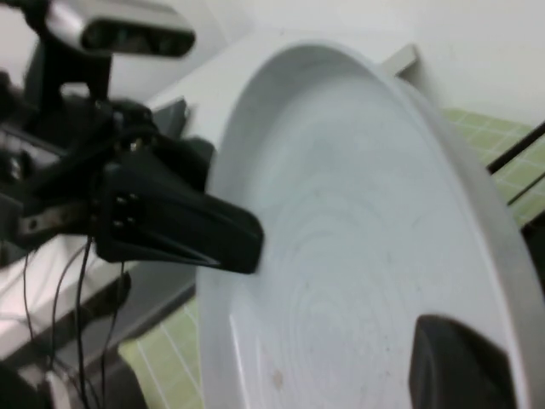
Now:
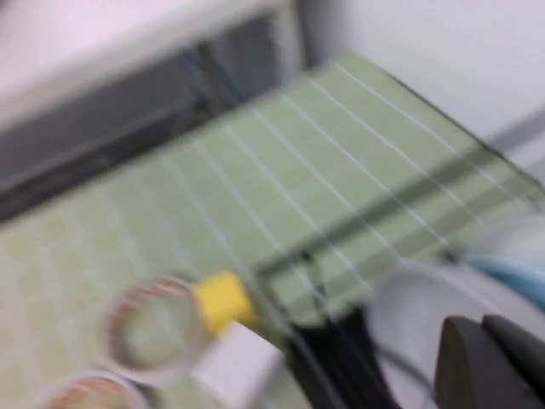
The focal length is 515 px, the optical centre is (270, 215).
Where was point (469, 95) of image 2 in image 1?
[541, 95]
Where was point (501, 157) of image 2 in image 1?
out of view
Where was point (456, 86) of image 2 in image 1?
[528, 93]
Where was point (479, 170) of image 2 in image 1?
out of view
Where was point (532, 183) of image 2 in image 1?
out of view
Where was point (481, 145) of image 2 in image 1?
out of view
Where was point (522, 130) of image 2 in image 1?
out of view
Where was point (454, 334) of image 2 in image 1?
on the gripper
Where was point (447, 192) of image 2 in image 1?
out of view
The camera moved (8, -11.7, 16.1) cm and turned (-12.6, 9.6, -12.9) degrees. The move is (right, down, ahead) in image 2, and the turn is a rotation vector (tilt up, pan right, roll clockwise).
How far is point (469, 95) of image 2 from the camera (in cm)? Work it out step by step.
Same point in image 1: (541, 95)
Lens distortion: small
With the camera's turn undone = (541, 95) rotated by (12.6, -9.6, 12.9) degrees = (484, 38)
Disparity in y = 38 - 95 = -57 px
Pixels from centre = 38 - 215 = -177 px
Depth = (focal length * move down - pixels from centre * move ahead) / disparity = (515 * (-11.7) - (-177) * 16.1) / (-57) = (-6025.5 - (-2849.7)) / (-57) = -3175.8 / (-57) = 55.7 cm
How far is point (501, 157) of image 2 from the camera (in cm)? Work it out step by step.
Same point in image 1: out of view, so can't triangulate
Estimated depth ≈ 50.1 cm
